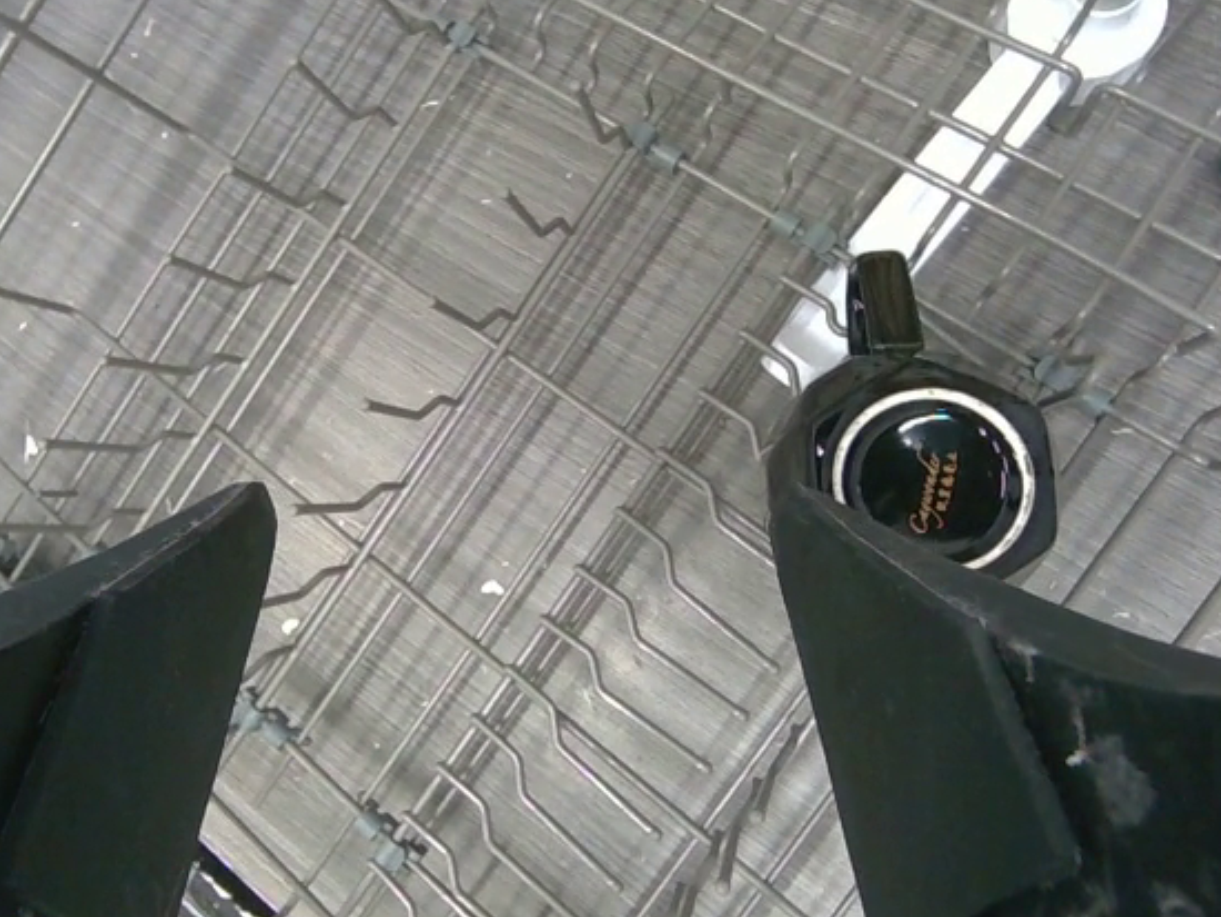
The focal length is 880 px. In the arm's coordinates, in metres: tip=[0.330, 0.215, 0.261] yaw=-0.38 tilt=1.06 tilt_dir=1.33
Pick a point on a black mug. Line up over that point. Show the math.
Black mug: at (911, 440)
Going straight down, the gripper lands at: (666, 529)
Gap right in the picture ~ 0.078 m
Gap up in the picture ~ 0.018 m
Picture right, in the arm's axes = (cos(yaw), sin(yaw)) = (cos(-0.38), sin(-0.38)) = (0.929, -0.371)
Picture up, in the arm's axes = (-sin(yaw), cos(yaw)) = (0.371, 0.929)
Move = gap right * picture right + gap up * picture up = 0.078 * (0.929, -0.371) + 0.018 * (0.371, 0.929) = (0.079, -0.012) m
New position = tip + move = (0.330, 0.215) + (0.079, -0.012) = (0.409, 0.203) m
Distance to move = sqrt(0.079**2 + (-0.012)**2) = 0.080 m
Lined up before moving (within 0.02 m)? 0.080 >= 0.02, so no
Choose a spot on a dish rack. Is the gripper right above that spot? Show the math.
Dish rack: at (414, 192)
Going straight down, the gripper lands at: (666, 529)
Gap right in the picture ~ -0.120 m
Gap up in the picture ~ 0.168 m
Picture right, in the arm's axes = (cos(yaw), sin(yaw)) = (cos(-0.38), sin(-0.38)) = (0.929, -0.371)
Picture up, in the arm's axes = (-sin(yaw), cos(yaw)) = (0.371, 0.929)
Move = gap right * picture right + gap up * picture up = -0.120 * (0.929, -0.371) + 0.168 * (0.371, 0.929) = (-0.049, 0.201) m
New position = tip + move = (0.330, 0.215) + (-0.049, 0.201) = (0.281, 0.416) m
Distance to move = sqrt((-0.049)**2 + 0.201**2) = 0.207 m
Lined up (within 0.02 m)? 0.207 >= 0.02, so no
